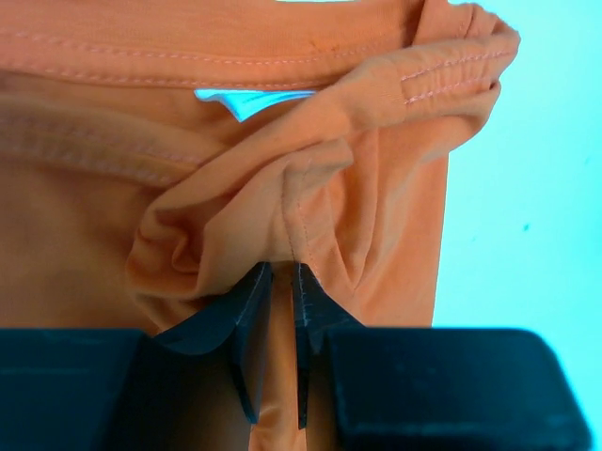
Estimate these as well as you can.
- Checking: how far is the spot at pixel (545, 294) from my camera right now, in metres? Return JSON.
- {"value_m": 0.274}
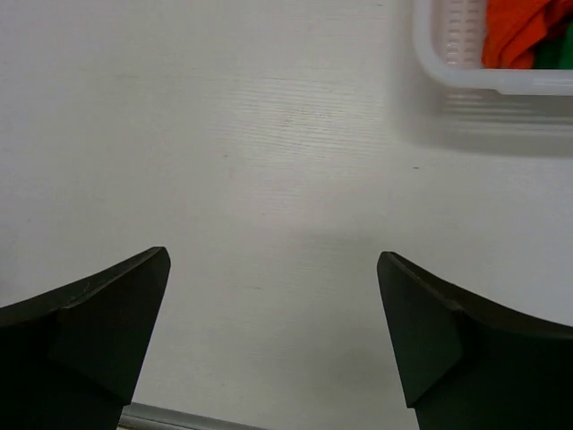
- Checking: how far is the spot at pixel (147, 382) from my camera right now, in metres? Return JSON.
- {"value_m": 0.411}
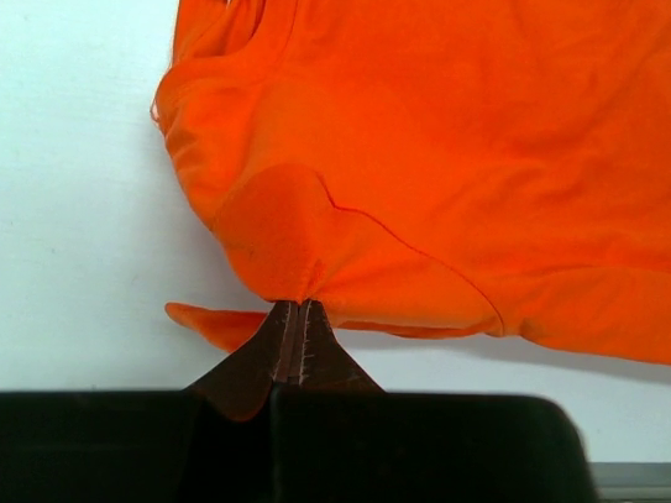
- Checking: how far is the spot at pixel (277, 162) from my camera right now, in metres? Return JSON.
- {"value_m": 0.257}
